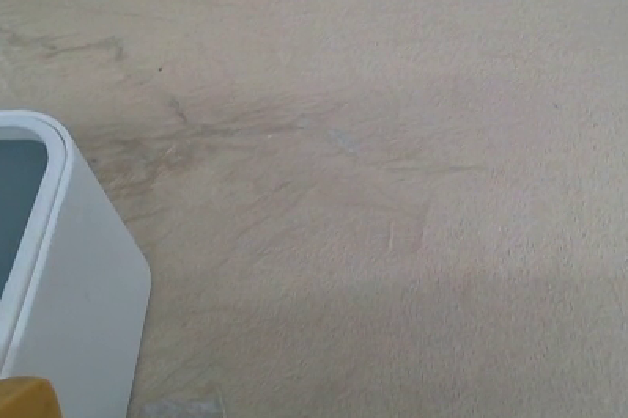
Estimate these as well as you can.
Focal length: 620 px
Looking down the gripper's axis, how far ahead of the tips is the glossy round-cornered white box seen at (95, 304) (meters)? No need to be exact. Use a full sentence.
The fingertips would draw even with the glossy round-cornered white box seen at (95, 304) after a forward move of 0.05 m.
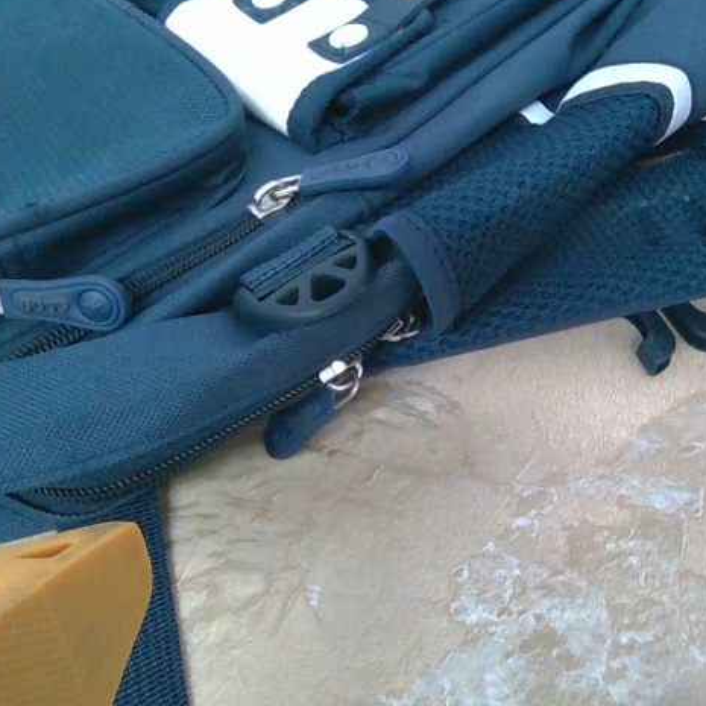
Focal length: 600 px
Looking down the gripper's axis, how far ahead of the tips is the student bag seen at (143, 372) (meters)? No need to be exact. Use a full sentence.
The fingertips would draw even with the student bag seen at (143, 372) after a forward move of 0.04 m.
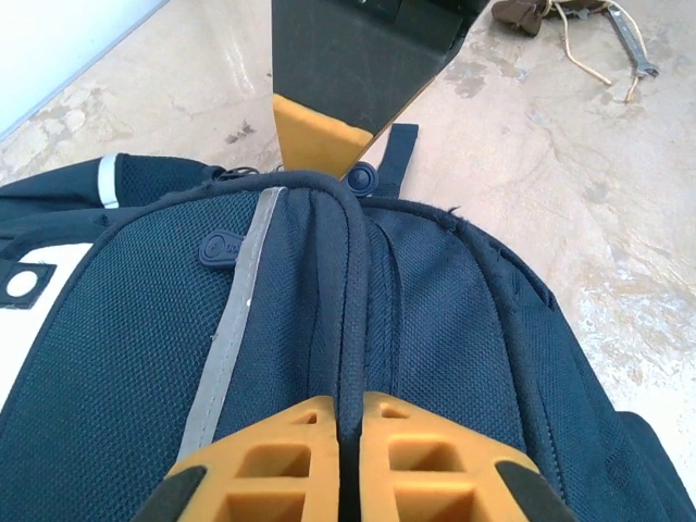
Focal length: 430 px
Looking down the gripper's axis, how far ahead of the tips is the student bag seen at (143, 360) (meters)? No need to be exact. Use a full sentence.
The fingertips would draw even with the student bag seen at (143, 360) after a forward move of 0.03 m.
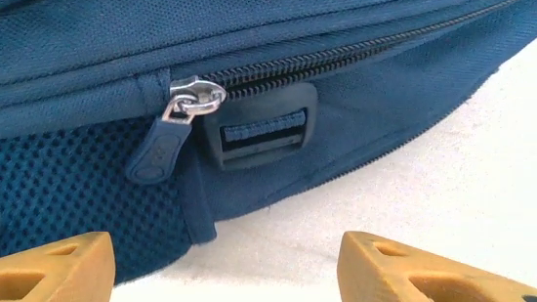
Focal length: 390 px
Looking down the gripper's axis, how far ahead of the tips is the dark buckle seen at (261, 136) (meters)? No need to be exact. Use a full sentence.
The fingertips would draw even with the dark buckle seen at (261, 136) after a forward move of 0.03 m.
